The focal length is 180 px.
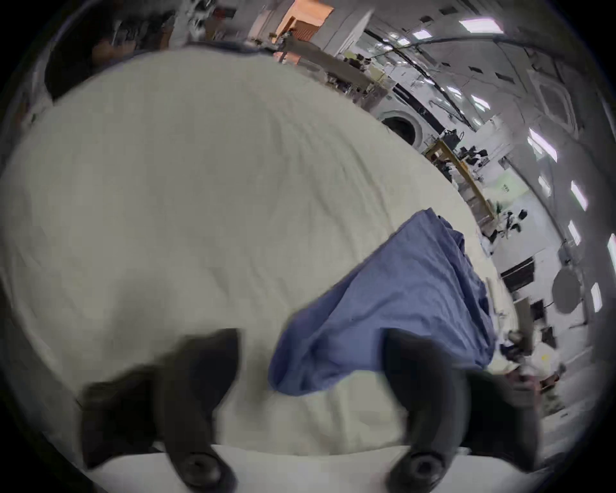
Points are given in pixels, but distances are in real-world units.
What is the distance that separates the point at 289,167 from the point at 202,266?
0.526ft

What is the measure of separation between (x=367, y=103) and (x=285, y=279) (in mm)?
1730

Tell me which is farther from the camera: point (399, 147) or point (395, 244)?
point (399, 147)

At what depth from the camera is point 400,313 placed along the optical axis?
167mm

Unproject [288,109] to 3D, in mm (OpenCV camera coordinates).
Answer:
(-39, -277, 300)

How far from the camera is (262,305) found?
0.140 m

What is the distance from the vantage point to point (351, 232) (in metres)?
0.226

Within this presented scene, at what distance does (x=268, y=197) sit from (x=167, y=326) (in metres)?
0.153

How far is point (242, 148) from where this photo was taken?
0.642 ft

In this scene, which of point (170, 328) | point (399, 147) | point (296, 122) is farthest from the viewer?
point (399, 147)

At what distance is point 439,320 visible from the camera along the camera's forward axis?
0.614 ft

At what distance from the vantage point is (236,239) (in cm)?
15.1

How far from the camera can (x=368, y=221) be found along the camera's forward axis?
25.4cm

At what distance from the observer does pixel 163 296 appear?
0.105m

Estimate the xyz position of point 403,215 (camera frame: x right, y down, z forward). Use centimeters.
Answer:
(18.6, -6.1, 32.4)

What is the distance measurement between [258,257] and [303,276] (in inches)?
1.79

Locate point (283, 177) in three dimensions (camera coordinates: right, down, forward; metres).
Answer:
(-0.030, -0.084, 0.208)

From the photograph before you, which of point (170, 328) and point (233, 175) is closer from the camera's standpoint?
point (170, 328)

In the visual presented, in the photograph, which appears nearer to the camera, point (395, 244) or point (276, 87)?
point (395, 244)

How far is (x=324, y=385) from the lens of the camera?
0.424 feet

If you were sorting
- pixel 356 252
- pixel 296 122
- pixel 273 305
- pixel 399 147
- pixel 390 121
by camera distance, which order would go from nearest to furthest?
pixel 273 305 < pixel 356 252 < pixel 296 122 < pixel 399 147 < pixel 390 121

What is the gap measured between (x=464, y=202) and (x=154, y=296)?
5.132ft

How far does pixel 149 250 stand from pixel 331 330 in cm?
16.8
